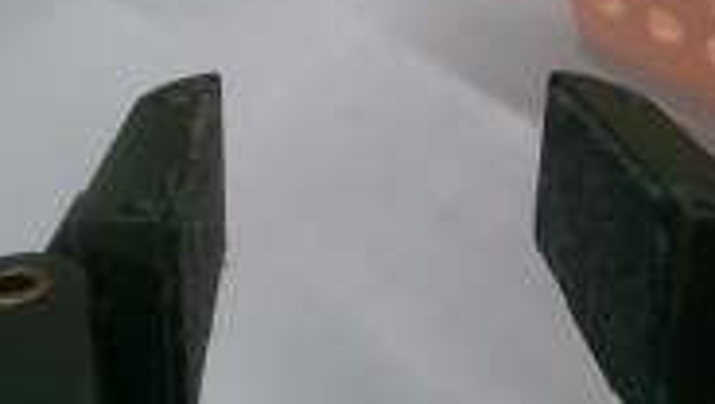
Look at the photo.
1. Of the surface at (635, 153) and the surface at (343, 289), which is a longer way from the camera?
the surface at (343, 289)
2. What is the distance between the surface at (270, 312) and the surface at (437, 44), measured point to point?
approximately 8.8 cm
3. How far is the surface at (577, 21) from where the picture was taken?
approximately 21.7 cm
